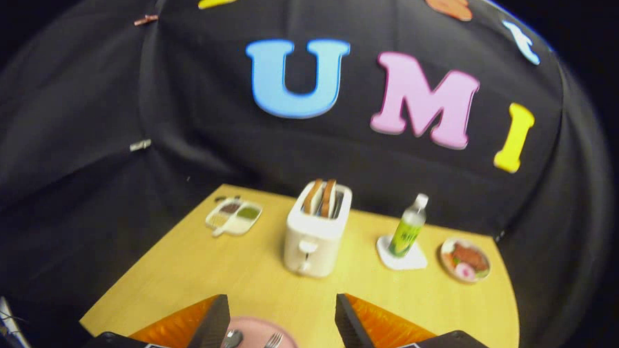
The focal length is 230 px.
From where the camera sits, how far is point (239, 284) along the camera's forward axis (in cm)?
44.8

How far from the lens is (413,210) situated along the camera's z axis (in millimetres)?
522

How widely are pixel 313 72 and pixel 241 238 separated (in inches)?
24.77

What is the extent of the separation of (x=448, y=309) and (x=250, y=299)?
1.578 feet

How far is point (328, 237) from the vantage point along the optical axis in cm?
43.1

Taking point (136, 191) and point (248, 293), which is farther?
point (136, 191)

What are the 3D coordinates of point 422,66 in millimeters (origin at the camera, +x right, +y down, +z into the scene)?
(362, -408, 578)

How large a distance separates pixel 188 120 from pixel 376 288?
3.064ft

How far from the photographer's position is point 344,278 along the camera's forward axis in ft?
1.62

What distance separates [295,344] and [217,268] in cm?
30.3

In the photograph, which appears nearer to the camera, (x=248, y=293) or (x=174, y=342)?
(x=174, y=342)

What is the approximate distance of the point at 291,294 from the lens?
1.425 feet

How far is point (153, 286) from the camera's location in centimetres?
38.7

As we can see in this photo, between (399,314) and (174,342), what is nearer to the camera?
(174,342)

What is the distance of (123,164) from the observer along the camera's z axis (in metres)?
0.69

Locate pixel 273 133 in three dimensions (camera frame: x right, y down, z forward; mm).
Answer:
(-122, -165, 779)

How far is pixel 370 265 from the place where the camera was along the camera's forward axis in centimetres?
54.2

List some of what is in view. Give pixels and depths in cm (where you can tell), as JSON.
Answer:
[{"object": "light wooden tabletop", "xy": [172, 276], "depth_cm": 43.1}, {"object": "white two-slot toaster", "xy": [317, 236], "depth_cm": 43.3}, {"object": "green-labelled clear bottle", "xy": [408, 228]}, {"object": "white coaster", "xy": [406, 262], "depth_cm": 54.4}, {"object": "metal spoon", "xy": [230, 342], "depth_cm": 28.3}, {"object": "white divided tray", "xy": [234, 217], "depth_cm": 70.0}]
